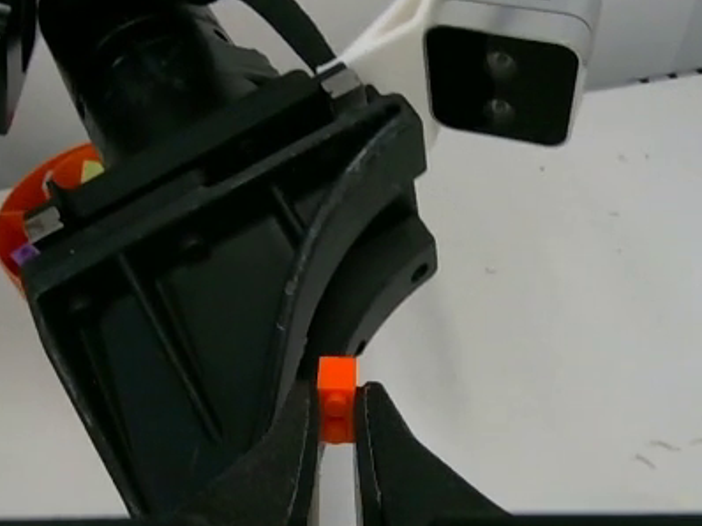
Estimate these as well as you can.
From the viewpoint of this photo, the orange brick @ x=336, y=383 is 136 millimeters away.
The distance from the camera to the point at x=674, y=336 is 465 millimeters.
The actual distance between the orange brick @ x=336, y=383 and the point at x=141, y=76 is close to 113 millimeters.
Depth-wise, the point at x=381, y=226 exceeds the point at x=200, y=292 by 46 millimeters.
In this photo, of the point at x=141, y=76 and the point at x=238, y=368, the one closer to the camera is the point at x=238, y=368.
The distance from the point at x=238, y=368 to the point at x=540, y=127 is 115 millimeters.
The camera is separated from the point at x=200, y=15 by 214 millimeters.
